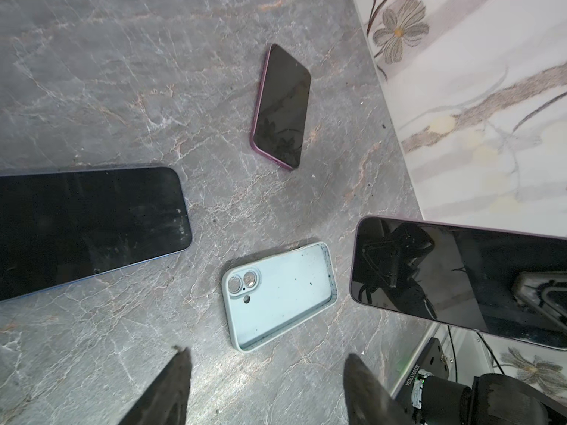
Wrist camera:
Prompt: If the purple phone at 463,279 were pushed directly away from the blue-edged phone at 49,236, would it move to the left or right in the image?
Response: right

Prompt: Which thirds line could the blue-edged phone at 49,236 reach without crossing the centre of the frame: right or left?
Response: left

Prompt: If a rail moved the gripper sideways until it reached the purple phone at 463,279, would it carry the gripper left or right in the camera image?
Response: right

